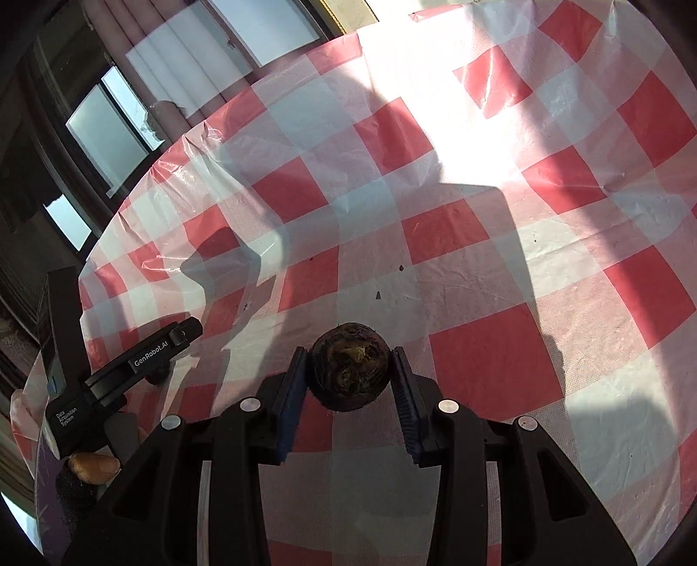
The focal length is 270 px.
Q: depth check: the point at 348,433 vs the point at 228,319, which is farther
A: the point at 228,319
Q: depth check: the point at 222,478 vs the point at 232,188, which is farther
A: the point at 232,188
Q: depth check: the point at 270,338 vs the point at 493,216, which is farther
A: the point at 270,338
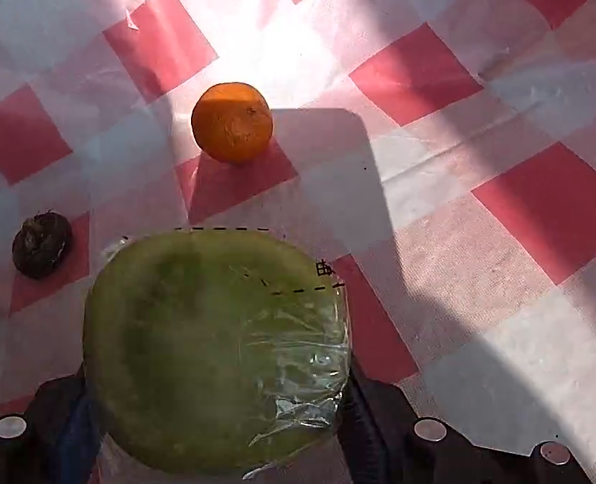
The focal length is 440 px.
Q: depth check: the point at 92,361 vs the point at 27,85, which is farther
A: the point at 27,85
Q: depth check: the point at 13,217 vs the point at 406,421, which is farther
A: the point at 13,217
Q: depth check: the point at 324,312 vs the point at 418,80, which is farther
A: the point at 418,80
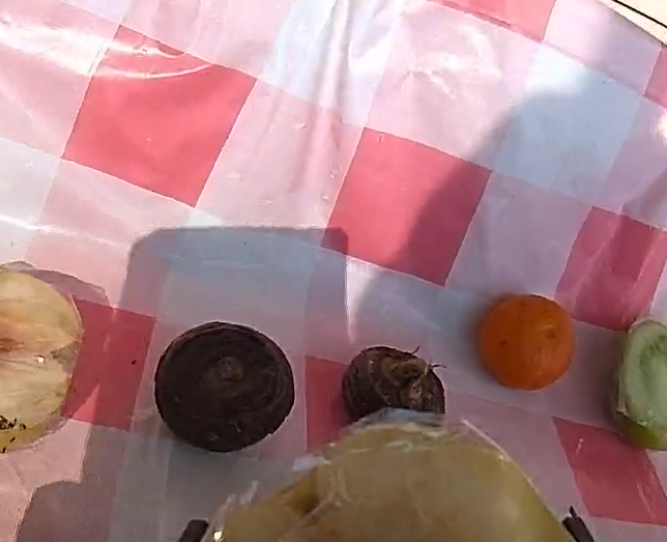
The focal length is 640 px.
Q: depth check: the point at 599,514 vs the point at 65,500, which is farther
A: the point at 599,514
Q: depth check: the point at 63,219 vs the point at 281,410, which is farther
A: the point at 63,219
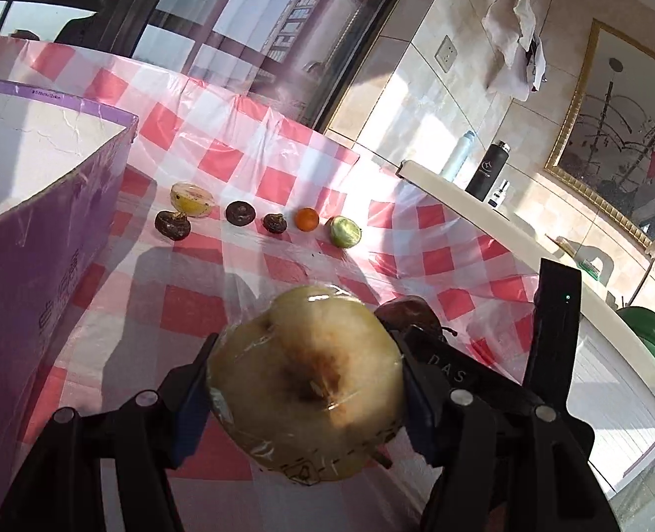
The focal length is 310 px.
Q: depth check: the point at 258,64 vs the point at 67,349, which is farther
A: the point at 258,64
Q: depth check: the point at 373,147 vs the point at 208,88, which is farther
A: the point at 373,147
